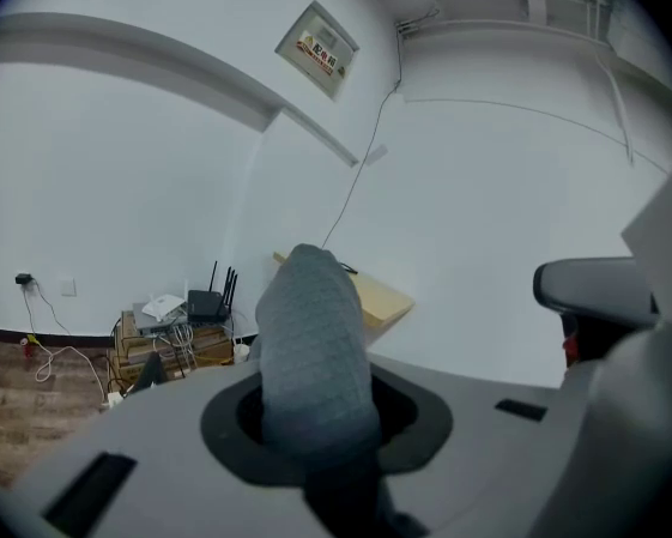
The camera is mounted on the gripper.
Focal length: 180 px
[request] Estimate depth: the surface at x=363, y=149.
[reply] approximately 43.5 inches
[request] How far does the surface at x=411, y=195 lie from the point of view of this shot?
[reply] approximately 40.0 inches
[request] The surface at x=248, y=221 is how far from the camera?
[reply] approximately 31.0 inches
